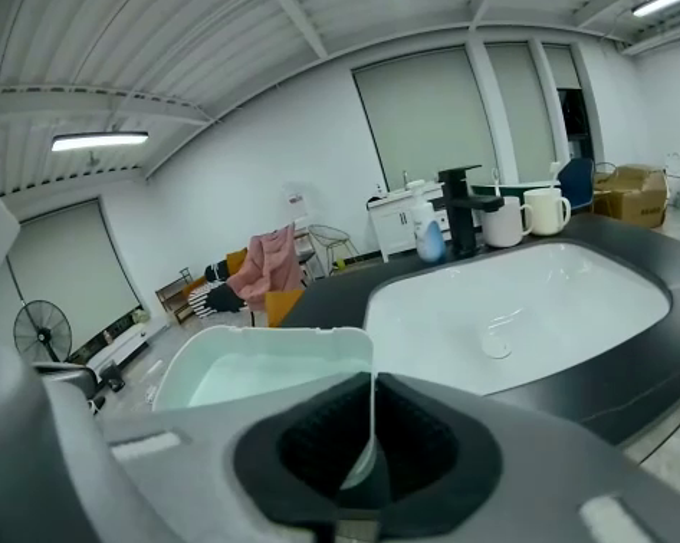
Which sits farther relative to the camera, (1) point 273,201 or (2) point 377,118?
(1) point 273,201

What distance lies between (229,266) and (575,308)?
3938 mm

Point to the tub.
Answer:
(250, 364)

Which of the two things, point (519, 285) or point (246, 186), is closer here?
point (519, 285)

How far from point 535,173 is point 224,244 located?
16.187 feet

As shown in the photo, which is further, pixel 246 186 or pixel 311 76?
pixel 246 186

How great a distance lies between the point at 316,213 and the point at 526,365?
303.9 centimetres

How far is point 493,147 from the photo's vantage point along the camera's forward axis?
2.206m

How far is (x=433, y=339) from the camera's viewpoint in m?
0.259

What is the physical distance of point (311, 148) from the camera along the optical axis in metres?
2.707

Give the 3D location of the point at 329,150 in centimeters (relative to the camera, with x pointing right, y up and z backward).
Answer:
(-17.0, 160.5, -266.7)

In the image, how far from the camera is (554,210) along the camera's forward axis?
0.298 metres

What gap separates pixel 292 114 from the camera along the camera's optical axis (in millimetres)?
2585

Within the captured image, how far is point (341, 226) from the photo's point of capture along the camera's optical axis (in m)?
3.006

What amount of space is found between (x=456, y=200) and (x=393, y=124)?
2.801m

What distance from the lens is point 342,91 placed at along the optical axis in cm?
235.1

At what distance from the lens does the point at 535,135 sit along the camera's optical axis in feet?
6.332

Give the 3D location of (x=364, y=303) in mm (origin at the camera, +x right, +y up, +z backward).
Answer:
(44, -59, -390)
